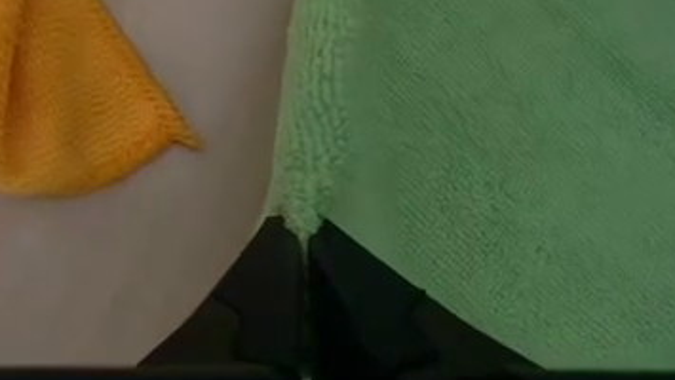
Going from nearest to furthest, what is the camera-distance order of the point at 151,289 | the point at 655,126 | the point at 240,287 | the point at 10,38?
the point at 240,287 < the point at 10,38 < the point at 151,289 < the point at 655,126

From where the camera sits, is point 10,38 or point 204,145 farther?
point 204,145

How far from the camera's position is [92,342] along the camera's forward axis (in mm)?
143

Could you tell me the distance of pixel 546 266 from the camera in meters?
0.168

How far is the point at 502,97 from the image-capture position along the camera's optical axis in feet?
0.544

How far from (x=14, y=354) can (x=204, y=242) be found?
0.051 m

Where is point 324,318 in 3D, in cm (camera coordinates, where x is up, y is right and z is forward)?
(-1.7, -0.2, 8.4)

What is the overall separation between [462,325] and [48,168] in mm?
103

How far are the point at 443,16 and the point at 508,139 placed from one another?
0.118ft

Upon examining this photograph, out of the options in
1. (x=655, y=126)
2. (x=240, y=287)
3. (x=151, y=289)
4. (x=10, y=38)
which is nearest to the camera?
(x=240, y=287)

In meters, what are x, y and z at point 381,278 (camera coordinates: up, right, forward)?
(-0.011, 0.005, 0.083)

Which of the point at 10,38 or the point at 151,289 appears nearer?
the point at 10,38

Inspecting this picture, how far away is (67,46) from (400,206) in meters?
0.089

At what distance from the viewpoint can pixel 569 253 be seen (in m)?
0.170

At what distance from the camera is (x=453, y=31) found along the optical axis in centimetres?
16.1

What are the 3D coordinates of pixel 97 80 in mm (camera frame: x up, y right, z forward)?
(26, -58, 141)

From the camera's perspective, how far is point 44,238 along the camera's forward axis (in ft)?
0.459

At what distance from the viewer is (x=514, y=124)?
167 millimetres

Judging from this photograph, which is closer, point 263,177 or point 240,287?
point 240,287

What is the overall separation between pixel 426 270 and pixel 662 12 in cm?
10.3

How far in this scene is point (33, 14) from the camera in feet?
0.428

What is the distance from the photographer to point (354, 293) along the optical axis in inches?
3.05

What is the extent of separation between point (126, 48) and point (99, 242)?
0.158 feet
